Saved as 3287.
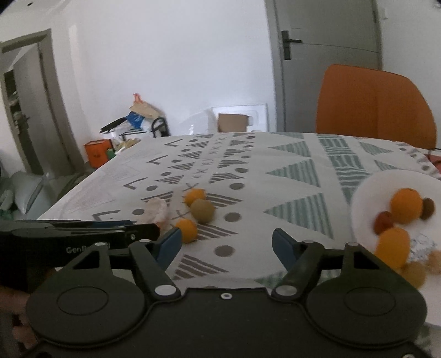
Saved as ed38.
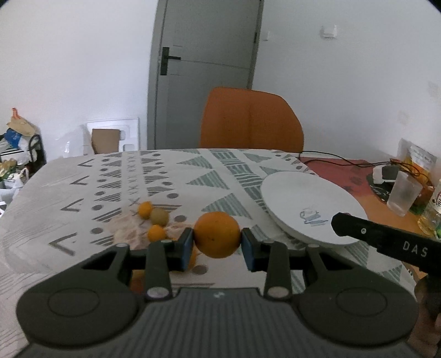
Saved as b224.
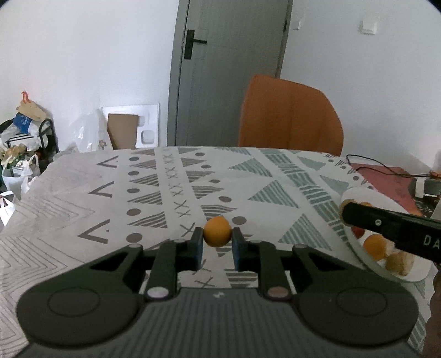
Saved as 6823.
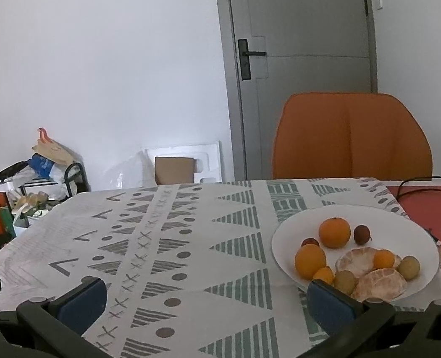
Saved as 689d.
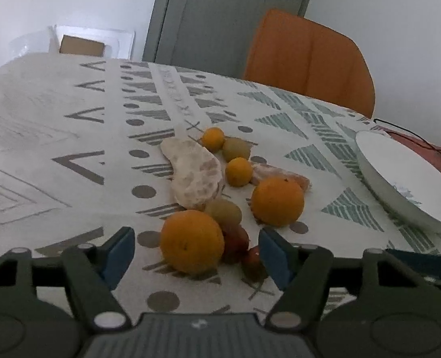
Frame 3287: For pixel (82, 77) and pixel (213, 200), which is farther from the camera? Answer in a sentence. Pixel (82, 77) is further away.
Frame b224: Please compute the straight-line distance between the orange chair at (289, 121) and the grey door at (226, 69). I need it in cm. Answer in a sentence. It comes to 95.3 cm.
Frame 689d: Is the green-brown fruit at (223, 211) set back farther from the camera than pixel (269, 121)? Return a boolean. false
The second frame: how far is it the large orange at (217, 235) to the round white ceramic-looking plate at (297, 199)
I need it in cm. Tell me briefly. About 28.1 cm.
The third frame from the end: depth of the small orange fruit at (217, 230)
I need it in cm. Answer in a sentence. That's 14.0 cm.
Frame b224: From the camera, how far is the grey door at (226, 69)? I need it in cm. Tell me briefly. Maybe 139.5 cm.
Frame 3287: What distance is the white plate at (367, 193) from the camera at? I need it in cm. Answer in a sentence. The camera is 17.8 cm from the white plate at (367, 193).
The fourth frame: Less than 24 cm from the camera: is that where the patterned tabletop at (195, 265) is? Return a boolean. false
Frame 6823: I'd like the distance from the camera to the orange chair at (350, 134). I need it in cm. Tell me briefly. 85.0 cm from the camera.
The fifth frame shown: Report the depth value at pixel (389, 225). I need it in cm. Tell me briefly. About 29.3 cm from the camera.
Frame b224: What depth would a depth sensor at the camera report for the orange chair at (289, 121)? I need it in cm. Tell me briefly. 72.2 cm.
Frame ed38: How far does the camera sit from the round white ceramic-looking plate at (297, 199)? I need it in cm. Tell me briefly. 37.2 cm from the camera.
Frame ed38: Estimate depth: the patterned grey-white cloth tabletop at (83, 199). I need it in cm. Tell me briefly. Roughly 29.5 cm from the viewpoint.
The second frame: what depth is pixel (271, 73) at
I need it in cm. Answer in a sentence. The depth is 138.8 cm.
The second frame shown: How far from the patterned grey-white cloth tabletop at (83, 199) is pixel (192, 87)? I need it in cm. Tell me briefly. Approximately 147.5 cm.
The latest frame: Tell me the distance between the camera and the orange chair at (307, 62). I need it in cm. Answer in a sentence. The camera is 82.2 cm from the orange chair at (307, 62).
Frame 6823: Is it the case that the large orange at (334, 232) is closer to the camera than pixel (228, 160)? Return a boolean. true
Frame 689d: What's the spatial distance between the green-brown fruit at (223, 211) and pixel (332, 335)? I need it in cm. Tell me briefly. Best guess: 15.5 cm.
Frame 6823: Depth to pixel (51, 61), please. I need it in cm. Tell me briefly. About 176.1 cm.
